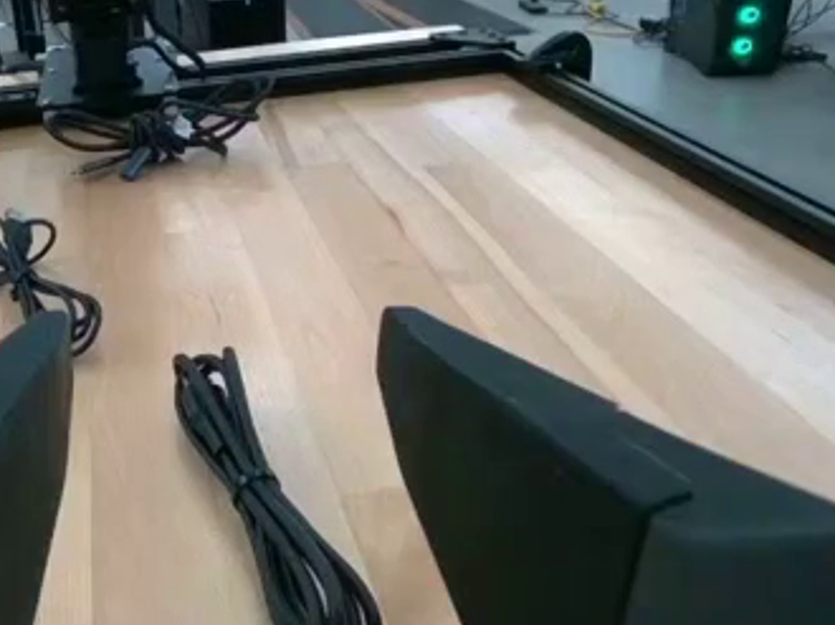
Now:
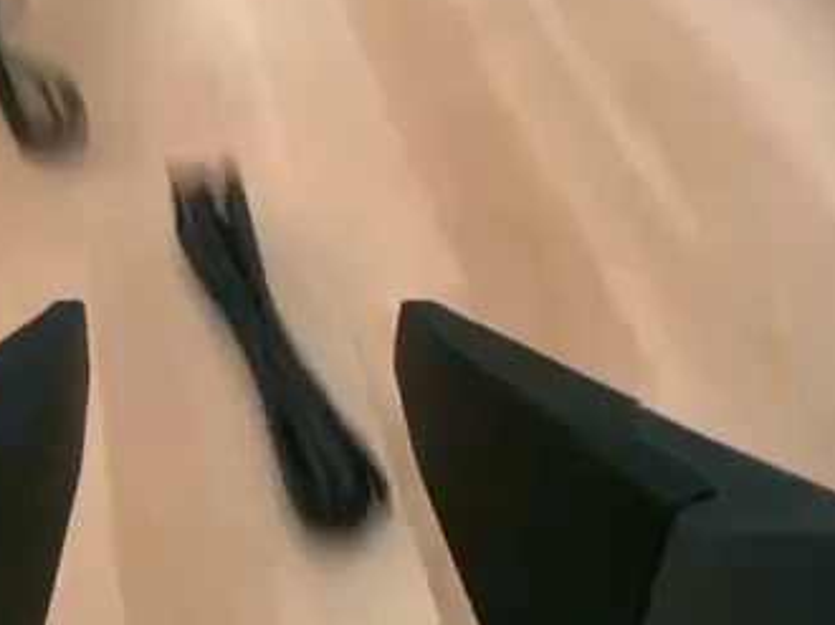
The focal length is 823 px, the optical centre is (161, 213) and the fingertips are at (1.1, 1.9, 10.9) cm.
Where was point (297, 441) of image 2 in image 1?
[286, 570]
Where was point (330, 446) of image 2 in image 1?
[319, 571]
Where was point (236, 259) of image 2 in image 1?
[232, 422]
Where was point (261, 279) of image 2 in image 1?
[254, 437]
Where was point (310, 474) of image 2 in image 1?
[299, 596]
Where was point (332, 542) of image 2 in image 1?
out of view
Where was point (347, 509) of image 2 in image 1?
out of view
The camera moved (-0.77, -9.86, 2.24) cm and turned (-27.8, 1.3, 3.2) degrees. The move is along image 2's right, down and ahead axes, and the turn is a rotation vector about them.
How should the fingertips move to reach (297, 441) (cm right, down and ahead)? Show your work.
Same point in image 1: (286, 570)
Lens distortion: small
With the camera's turn undone = (286, 570) rotated by (27.8, -1.3, -3.2) degrees = (265, 144)
Shift in y = 144 - 441 = -297 px
Pixels from centre = 144 - 213 = -69 px
Depth = (focal length * move down - pixels from centre * move ahead) / shift = (823 * (-9.86) - (-69) * 2.24) / (-297) = (-8114.78 - (-154.56)) / (-297) = -7960.22 / (-297) = 26.8 cm
Right of the camera = (x - centre x) * depth / focal length = (297 - 161) * 26.8 / 823 = 4.4 cm
Down from the camera = (y - centre y) * depth / focal length = (441 - 213) * 26.8 / 823 = 7.4 cm
From the fingertips = (right, down, depth) - fingertips = (4.4, 7.4, 26.8) - (1.1, 1.9, 10.9) = (3.3, 5.5, 15.9) cm
Between the fingers? no
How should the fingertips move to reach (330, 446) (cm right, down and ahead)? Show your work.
Same point in image 1: (319, 571)
Lens distortion: small
With the camera's turn undone = (319, 571) rotated by (27.8, -1.3, -3.2) degrees = (295, 143)
Shift in y = 143 - 446 = -303 px
Pixels from centre = 143 - 213 = -70 px
Depth = (focal length * move down - pixels from centre * move ahead) / shift = (823 * (-9.86) - (-70) * 2.24) / (-303) = (-8114.78 - (-156.8)) / (-303) = -7957.98 / (-303) = 26.3 cm
Right of the camera = (x - centre x) * depth / focal length = (330 - 161) * 26.3 / 823 = 5.4 cm
Down from the camera = (y - centre y) * depth / focal length = (446 - 213) * 26.3 / 823 = 7.4 cm
From the fingertips = (right, down, depth) - fingertips = (5.4, 7.4, 26.3) - (1.1, 1.9, 10.9) = (4.3, 5.5, 15.4) cm
Between the fingers? no
